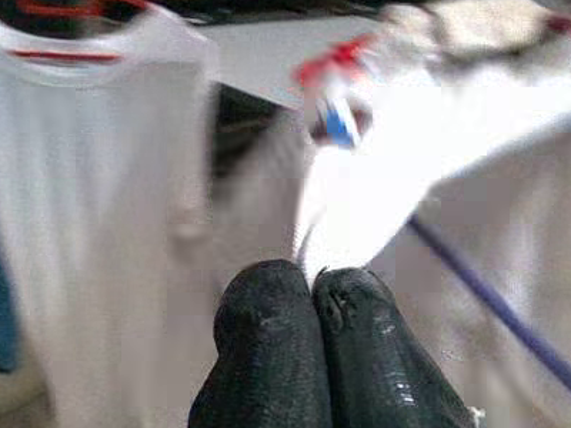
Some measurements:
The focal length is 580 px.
Query: How far away does the spot at pixel (290, 371) sit from the point where this was shot?
Result: 2.6 in
Query: Please estimate how far the spot at pixel (127, 390) lies from the spot at pixel (207, 393).
Result: 34.6 in
Query: Compare the spot at pixel (49, 72) with the spot at pixel (137, 365): which one is closer to the camera?
Result: the spot at pixel (49, 72)
Query: The spot at pixel (194, 143) vs the spot at pixel (127, 390): is the first one nearer the camera? Reply YES or NO.
Result: YES
